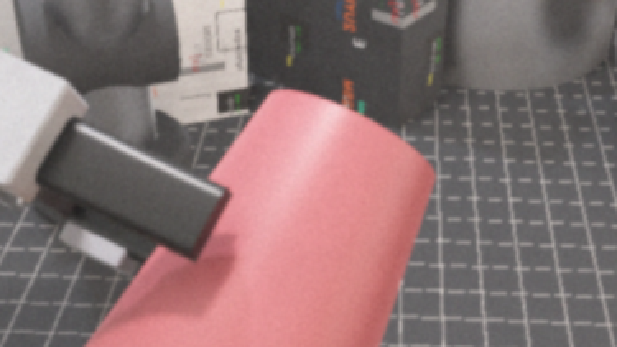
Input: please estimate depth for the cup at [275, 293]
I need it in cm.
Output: It's about 31.3 cm away.
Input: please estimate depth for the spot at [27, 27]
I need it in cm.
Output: Approximately 56.2 cm.
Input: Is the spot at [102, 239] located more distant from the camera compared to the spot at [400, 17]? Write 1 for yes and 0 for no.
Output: 0
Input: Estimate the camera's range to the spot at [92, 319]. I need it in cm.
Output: The depth is 56.9 cm.
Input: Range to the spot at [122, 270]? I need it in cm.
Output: 41.6 cm, roughly.
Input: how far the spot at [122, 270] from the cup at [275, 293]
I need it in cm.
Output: They're about 12.0 cm apart.
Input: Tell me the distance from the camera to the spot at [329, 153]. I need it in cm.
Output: Its depth is about 32.8 cm.
